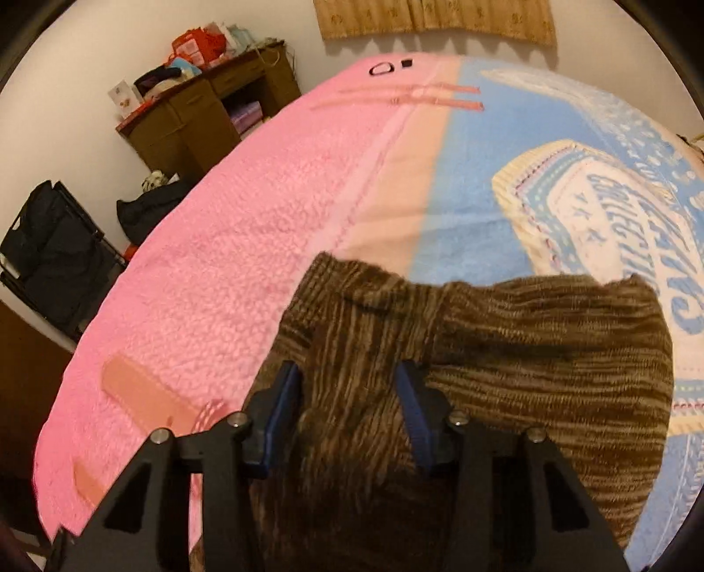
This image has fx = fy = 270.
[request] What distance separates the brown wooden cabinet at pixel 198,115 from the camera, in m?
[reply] around 0.987 m
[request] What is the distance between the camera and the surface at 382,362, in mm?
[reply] around 110 mm
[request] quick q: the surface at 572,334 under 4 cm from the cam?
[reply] no
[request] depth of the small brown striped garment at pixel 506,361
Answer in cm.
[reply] around 9.5 cm
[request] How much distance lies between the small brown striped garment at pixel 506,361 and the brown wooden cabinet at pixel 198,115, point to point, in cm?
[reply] around 154.6 cm
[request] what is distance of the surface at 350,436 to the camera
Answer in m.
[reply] around 0.096 m
